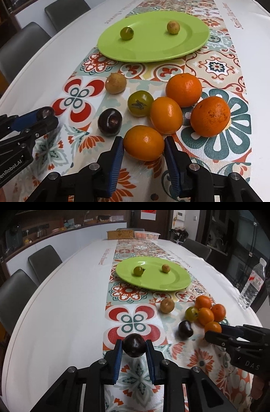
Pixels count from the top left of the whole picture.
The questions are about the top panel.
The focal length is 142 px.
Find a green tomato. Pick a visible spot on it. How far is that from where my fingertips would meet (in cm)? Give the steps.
Where the fingertips would meet: pixel (145, 140), depth ≈ 12.9 cm
Green tomato: pixel (140, 103), depth ≈ 14.6 cm
Ahead = object depth − fingertip depth = 14.6 − 12.9 = 1.7 cm
Right of the fingertips ≈ -0.5 cm
Down from the fingertips ≈ -3.5 cm
Straight-line distance = √(ahead² + right² + down²) = √(1.7² + (-0.5)² + (-3.5)²) = 3.9 cm
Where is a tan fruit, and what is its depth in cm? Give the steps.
Location: (115, 83)
Opposite edges: (112, 94), (120, 73)
Size in pixels = √((120 − 112)² + (94 − 73)²) = 22 px
Real size ≈ 2.9 cm
Depth = focal length × real size / size in pixels = 142 × 2.9 / 22 = 18.7 cm
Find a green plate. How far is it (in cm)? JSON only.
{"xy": [153, 51], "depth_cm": 22.5}
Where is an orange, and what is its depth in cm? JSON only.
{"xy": [144, 143], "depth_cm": 10.6}
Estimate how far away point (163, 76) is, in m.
0.19
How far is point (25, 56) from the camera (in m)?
0.58
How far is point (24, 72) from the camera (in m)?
0.32
